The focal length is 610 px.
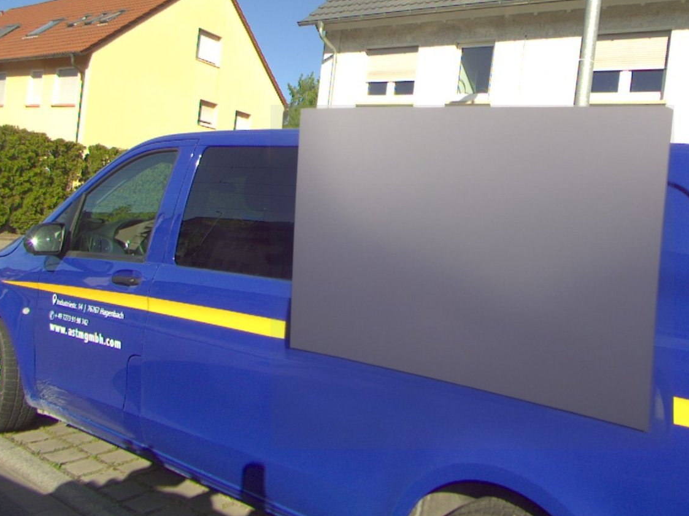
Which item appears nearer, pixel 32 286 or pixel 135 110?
pixel 32 286

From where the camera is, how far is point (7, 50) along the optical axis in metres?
27.4

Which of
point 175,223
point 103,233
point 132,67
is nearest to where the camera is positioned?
point 175,223

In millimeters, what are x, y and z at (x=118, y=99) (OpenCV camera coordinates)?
(-8054, -5546, 23322)

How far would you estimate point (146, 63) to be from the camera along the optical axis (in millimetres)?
23913

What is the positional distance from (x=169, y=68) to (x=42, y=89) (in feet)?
15.6

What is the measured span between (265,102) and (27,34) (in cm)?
1072

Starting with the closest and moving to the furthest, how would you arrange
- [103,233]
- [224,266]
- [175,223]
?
[224,266] < [175,223] < [103,233]

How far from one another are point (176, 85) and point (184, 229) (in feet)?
77.2

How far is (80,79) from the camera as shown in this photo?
23140 millimetres

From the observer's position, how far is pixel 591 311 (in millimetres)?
1751

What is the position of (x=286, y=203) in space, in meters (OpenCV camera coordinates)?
(-0.23, -0.22, 2.53)

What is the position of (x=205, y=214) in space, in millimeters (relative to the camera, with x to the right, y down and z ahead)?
(-627, -194, 2928)

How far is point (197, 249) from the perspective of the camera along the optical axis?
9.46ft

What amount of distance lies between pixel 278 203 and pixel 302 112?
63.0 meters

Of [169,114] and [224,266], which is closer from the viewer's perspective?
[224,266]

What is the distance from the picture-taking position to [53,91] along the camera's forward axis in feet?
80.0

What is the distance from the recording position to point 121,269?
3202mm

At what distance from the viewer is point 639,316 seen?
64.4 inches

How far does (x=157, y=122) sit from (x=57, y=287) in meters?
22.4

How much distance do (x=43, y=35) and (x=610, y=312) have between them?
1186 inches

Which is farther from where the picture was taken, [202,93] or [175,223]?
[202,93]

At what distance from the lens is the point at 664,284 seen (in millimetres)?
1624
